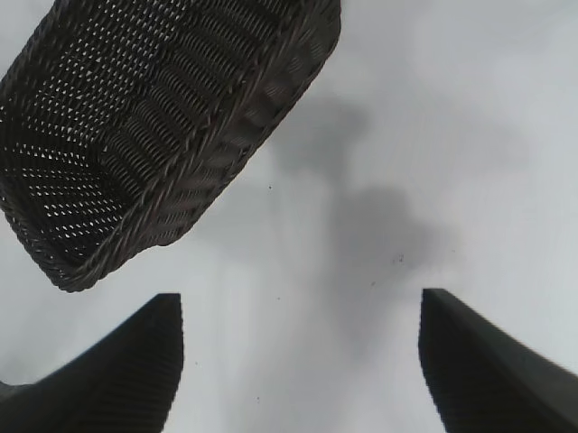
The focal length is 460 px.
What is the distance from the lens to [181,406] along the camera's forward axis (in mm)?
339

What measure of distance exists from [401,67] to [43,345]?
37.4cm

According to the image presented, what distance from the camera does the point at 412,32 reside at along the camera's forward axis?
1.086ft

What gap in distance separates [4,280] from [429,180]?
1.308ft

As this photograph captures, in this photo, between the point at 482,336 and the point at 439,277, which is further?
the point at 439,277

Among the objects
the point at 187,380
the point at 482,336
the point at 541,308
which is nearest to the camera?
the point at 482,336

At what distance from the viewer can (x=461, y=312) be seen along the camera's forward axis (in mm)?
103

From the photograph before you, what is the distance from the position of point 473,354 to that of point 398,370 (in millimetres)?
212

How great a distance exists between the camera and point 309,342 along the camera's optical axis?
31.2 centimetres

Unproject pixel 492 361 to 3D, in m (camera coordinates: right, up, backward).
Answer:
(0.036, -0.028, -0.083)

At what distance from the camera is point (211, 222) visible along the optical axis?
0.363 m

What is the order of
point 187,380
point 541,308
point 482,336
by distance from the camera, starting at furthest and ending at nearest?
point 187,380, point 541,308, point 482,336

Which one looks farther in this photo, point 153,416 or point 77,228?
point 77,228

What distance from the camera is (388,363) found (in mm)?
290

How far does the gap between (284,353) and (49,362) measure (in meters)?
0.221

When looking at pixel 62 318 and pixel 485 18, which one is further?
pixel 62 318

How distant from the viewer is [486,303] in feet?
0.906

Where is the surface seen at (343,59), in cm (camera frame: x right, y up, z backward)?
(3.9, 11.1, -34.8)

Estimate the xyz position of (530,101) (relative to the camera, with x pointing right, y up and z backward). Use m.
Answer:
(0.148, 0.065, -0.289)

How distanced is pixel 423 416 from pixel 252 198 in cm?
18.7

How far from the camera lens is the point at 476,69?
307 millimetres

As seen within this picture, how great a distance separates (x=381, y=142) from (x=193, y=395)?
0.742 ft

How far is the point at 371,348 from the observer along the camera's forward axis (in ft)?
0.971
